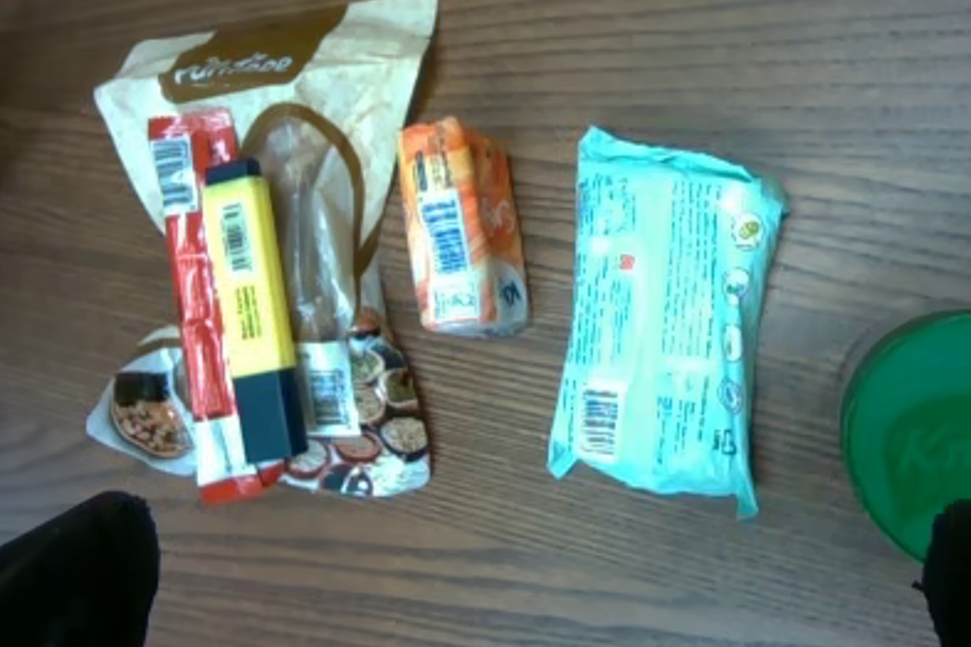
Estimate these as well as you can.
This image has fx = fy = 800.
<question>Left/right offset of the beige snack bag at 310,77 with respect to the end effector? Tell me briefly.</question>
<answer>Estimate: 9.5 centimetres left.</answer>
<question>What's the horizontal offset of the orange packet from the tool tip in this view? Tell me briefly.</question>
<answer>For the orange packet: 3.0 centimetres left.</answer>
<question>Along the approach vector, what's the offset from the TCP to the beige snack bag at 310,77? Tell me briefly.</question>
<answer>24.4 centimetres more.</answer>
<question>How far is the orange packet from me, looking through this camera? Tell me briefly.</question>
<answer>Its depth is about 28.0 centimetres.</answer>
